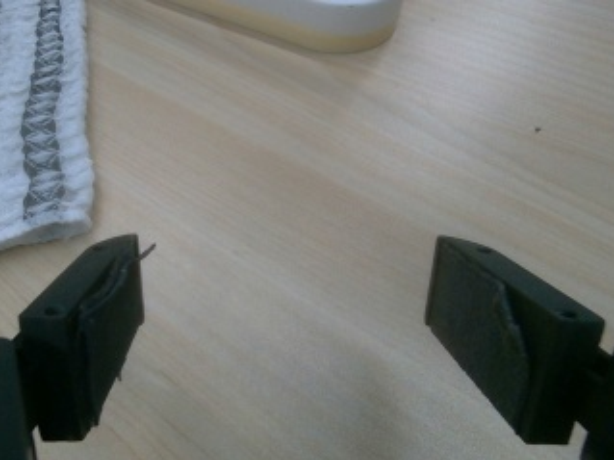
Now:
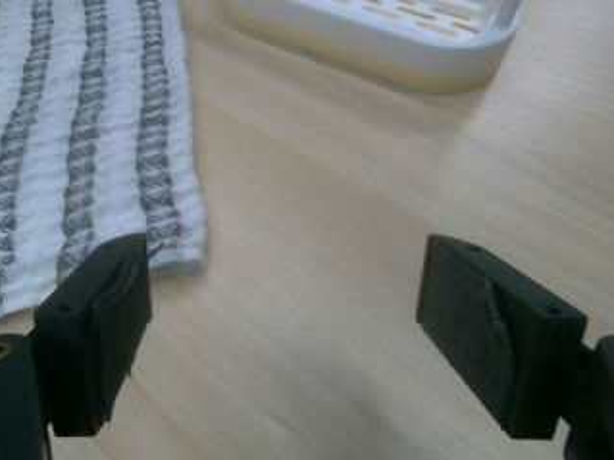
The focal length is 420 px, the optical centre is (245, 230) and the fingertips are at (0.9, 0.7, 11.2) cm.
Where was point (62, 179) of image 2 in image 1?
out of view
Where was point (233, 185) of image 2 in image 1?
[126, 148]
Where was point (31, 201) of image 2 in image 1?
out of view
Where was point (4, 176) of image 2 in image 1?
out of view
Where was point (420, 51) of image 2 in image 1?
[314, 9]
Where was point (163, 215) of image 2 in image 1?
[46, 179]
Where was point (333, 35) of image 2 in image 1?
out of view
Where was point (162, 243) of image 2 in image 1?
[43, 206]
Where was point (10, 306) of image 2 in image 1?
out of view
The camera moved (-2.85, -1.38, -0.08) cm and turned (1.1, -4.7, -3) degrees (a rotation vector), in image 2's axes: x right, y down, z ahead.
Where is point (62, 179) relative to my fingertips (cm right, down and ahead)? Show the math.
Same point in image 1: out of view, so can't triangulate
Estimated depth ≈ 18.1 cm
Right of the camera = (x - centre x) · depth / focal length = (62 - 245) · 18.1 / 420 = -7.9 cm
Down from the camera = (y - centre y) · depth / focal length = (179 - 230) · 18.1 / 420 = -2.2 cm
From the fingertips = (right, down, depth) - fingertips = (-7.9, -2.2, 18.1) - (0.9, 0.7, 11.2) = (-8.8, -2.9, 6.9) cm
Would closing now pinch that exact spot? no
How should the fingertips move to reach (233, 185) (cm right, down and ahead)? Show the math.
Same point in image 1: (126, 148)
Lens distortion: small
Without the rotation = (126, 148) rotated by (-1.1, 4.7, 3) degrees = (167, 153)
Disparity in x = 167 - 233 = -66 px
Pixels from centre = 167 - 245 = -78 px
Depth = (focal length · move right - pixels from centre · move ahead) / disparity = (420 · (-2.85) - (-78) · (-0.08)) / (-66) = (-1197 - 6.24) / (-66) = -1203.24 / (-66) = 18.2 cm
Right of the camera = (x - centre x) · depth / focal length = (233 - 245) · 18.2 / 420 = -0.5 cm
Down from the camera = (y - centre y) · depth / focal length = (185 - 230) · 18.2 / 420 = -1.9 cm
From the fingertips = (right, down, depth) - fingertips = (-0.5, -1.9, 18.2) - (0.9, 0.7, 11.2) = (-1.4, -2.6, 7.0) cm
Would closing now pinch that exact spot? no
